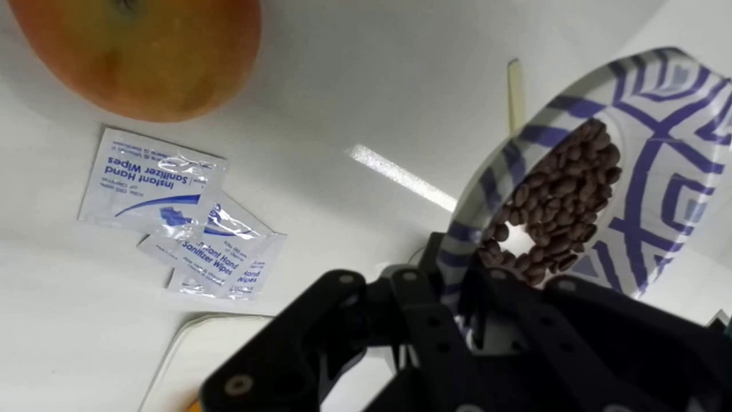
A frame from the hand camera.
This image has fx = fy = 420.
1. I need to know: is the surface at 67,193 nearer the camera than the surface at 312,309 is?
No.
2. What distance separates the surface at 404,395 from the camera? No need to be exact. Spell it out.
Eighty-four millimetres.
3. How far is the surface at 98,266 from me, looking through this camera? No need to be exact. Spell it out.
Two hundred fifteen millimetres.
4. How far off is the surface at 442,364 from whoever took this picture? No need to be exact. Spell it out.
Eighty-three millimetres.
